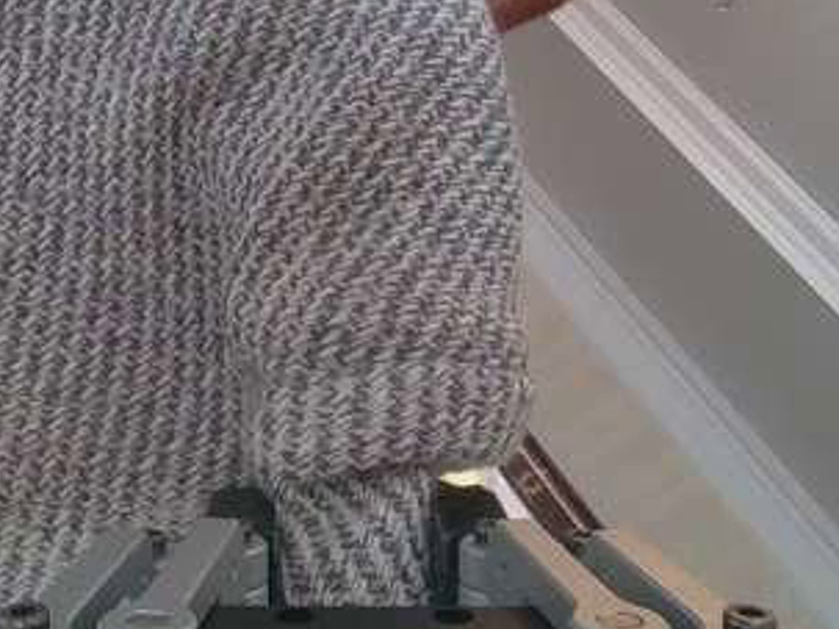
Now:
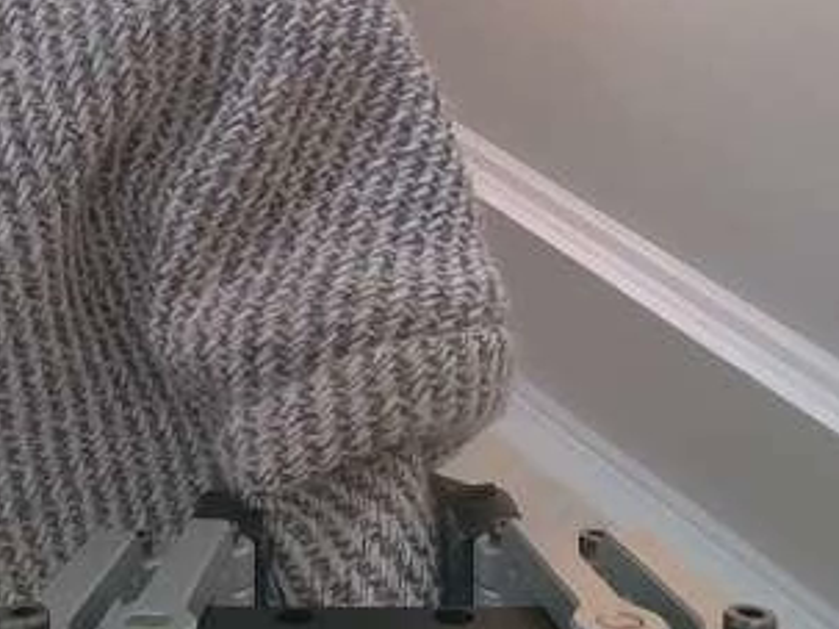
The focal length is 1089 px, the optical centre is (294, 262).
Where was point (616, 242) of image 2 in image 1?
[741, 159]
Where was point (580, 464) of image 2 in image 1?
[652, 371]
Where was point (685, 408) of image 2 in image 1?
[771, 340]
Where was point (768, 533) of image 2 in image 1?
[823, 479]
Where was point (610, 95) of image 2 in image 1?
[772, 5]
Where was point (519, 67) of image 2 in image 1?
out of view
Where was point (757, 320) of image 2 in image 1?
out of view
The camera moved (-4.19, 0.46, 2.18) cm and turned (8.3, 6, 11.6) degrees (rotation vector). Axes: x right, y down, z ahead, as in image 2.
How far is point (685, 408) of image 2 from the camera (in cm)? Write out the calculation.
In image 1: (771, 340)
Lens distortion: small
Corrected for the turn = (771, 340) rotated by (-8.3, -6, -11.6) degrees = (668, 409)
Shift in x = 668 - 685 = -17 px
Pixels from centre = 668 - 294 = 374 px
Depth = (focal length * move right - pixels from centre * move ahead) / shift = (1089 * (-4.19) - 374 * 2.18) / (-17) = (-4562.91 - 815.32) / (-17) = -5378.23 / (-17) = 316.4 cm
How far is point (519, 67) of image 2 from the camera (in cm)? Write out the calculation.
In image 1: out of view, so can't triangulate
Depth by eye ~ 292.2 cm
